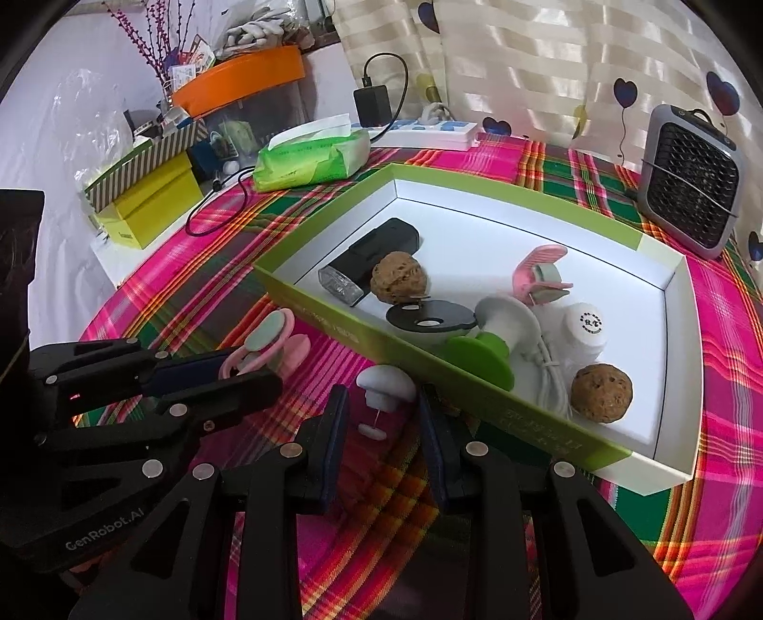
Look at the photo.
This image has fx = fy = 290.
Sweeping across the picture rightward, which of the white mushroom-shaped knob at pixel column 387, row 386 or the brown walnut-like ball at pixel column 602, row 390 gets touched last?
The brown walnut-like ball
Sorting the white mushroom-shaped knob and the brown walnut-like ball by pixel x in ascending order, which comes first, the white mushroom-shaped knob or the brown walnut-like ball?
The white mushroom-shaped knob
